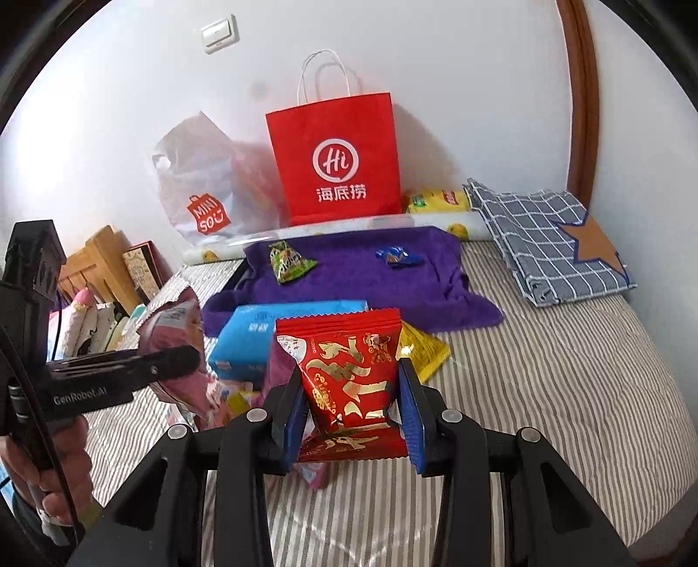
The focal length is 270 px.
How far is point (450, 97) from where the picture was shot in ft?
1.350

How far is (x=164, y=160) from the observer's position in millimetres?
361

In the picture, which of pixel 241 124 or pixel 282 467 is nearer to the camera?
pixel 282 467

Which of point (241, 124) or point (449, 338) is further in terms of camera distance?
point (241, 124)

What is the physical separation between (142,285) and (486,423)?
106.2cm

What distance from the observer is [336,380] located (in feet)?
0.316

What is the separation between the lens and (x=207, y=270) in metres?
0.504

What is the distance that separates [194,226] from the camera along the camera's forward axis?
0.501 metres

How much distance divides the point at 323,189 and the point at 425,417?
1.568 ft

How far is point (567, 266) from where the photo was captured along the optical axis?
319 mm

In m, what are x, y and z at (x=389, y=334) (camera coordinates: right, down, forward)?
(0.014, 0.015, 0.106)

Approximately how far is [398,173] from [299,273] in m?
0.247

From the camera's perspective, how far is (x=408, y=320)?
29.2 centimetres

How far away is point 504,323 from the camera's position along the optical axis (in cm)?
29.0

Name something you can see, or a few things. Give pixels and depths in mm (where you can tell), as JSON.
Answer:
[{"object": "wooden bedside shelf", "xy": [105, 261]}, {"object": "red paper bag", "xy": [336, 157], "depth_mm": 434}, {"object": "folded checked cloth", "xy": [549, 235], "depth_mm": 376}, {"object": "striped quilt", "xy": [544, 370], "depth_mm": 229}, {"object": "yellow packet", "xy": [420, 350], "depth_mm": 246}, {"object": "blue tissue pack", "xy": [262, 331], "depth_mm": 250}]

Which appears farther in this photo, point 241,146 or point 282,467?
point 241,146

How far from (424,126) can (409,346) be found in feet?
1.536

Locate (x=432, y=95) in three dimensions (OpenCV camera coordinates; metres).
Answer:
(0.159, -0.409, 0.416)
